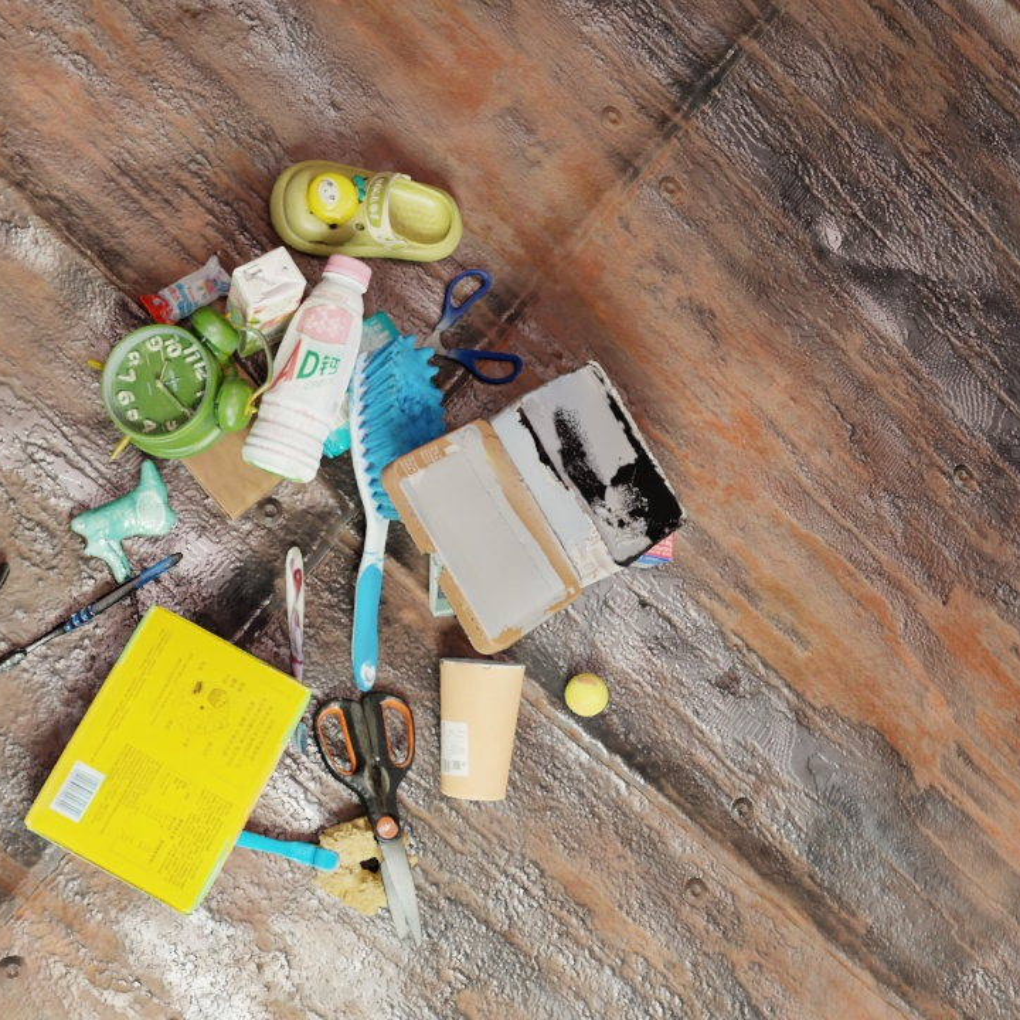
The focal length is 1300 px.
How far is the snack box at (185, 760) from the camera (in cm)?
108.9
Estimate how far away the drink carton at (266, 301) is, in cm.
114.6
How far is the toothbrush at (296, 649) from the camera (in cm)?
117.2
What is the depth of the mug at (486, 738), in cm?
118.6
